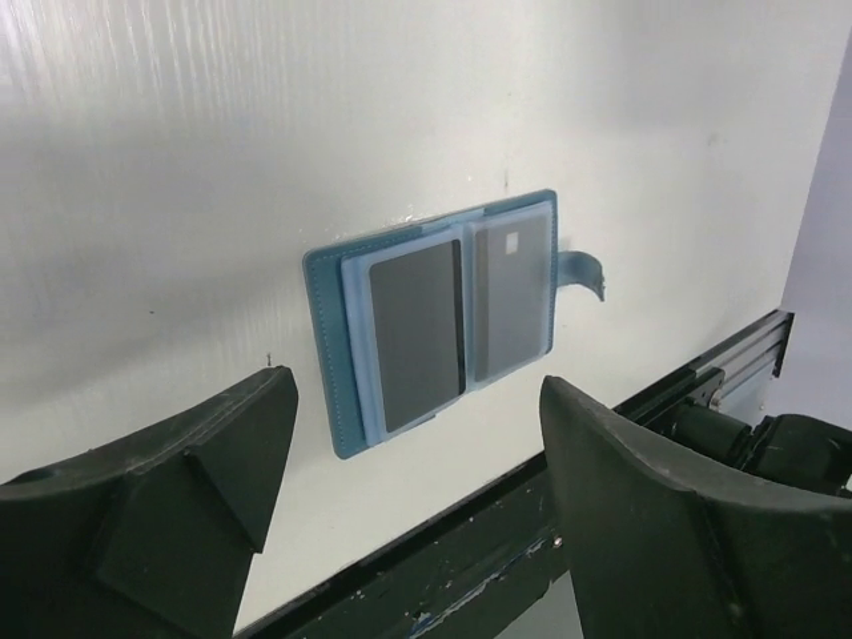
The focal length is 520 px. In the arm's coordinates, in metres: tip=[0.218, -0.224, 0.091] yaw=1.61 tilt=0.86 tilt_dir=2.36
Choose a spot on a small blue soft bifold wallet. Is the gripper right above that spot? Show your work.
Small blue soft bifold wallet: pixel (430, 309)
Spot straight below the gripper: (287, 309)
Gap right in the image ≈ 0.068 m
Gap up in the image ≈ -0.013 m
Image right, in the arm's axes = (cos(yaw), sin(yaw)) = (cos(1.61), sin(1.61)) = (-0.039, 0.999)
Image up, in the arm's axes = (-sin(yaw), cos(yaw)) = (-0.999, -0.039)
Move = gap right * image right + gap up * image up = 0.068 * (-0.039, 0.999) + (-0.013) * (-0.999, -0.039) = (0.010, 0.068) m
Goal = tip + move = (0.218, -0.224) + (0.010, 0.068) = (0.228, -0.156) m
Length of the move = sqrt(0.010^2 + 0.068^2) = 0.069 m
Lined up (within 0.02 m)? 0.069 >= 0.02, so no
